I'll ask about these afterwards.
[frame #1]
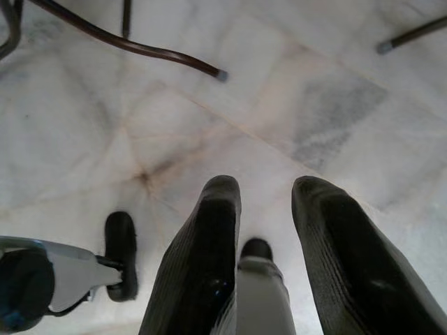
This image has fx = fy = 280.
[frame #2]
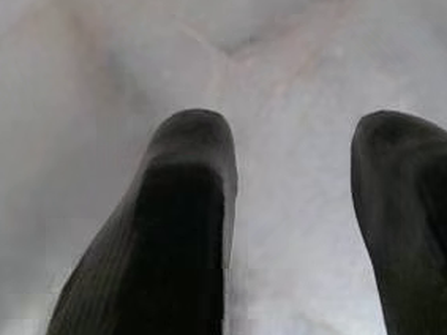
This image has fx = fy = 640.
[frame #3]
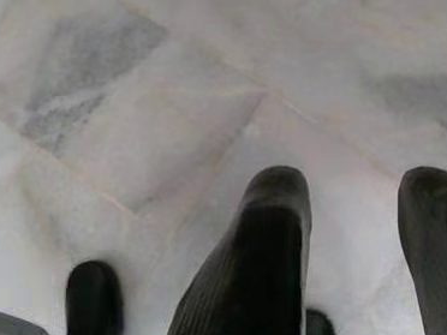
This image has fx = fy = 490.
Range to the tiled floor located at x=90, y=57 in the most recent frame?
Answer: 756 millimeters
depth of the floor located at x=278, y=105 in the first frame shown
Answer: 664 millimeters
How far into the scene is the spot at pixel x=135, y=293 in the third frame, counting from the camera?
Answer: 684 millimeters
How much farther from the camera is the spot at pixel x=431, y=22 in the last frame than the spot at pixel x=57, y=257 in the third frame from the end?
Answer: 285 millimeters
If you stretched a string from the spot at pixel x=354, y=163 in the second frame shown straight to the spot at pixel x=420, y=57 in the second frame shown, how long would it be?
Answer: 585 millimeters
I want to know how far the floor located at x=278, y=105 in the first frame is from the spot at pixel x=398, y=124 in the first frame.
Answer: 269 millimeters
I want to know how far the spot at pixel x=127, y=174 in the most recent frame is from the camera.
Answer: 712 millimeters
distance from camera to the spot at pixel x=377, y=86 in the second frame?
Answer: 647 millimeters
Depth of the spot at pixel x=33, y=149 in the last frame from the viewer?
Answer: 756 millimeters
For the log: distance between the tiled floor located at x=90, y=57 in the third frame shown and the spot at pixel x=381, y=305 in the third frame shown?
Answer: 548 millimeters
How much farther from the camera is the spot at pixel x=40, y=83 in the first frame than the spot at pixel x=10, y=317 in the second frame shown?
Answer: 143 millimeters
